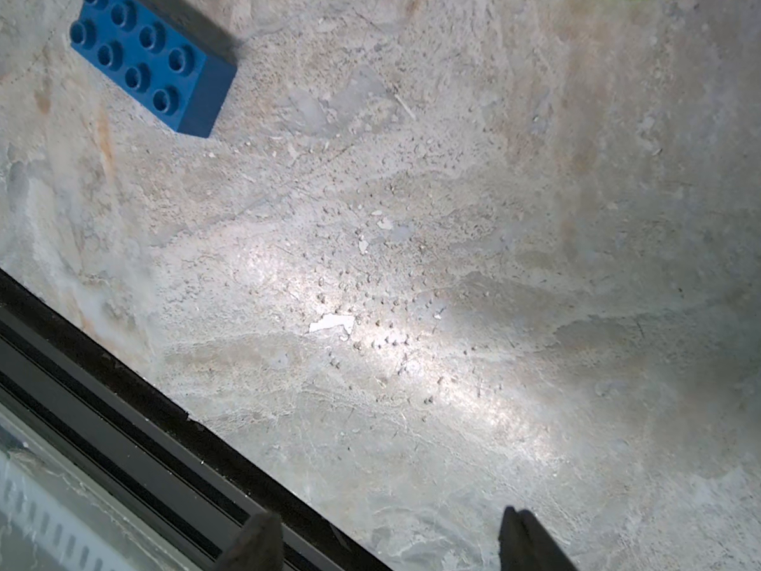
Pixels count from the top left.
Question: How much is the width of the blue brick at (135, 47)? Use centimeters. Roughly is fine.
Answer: I'd estimate 3 centimeters.

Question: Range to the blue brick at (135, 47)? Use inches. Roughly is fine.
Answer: Close to 7 inches.

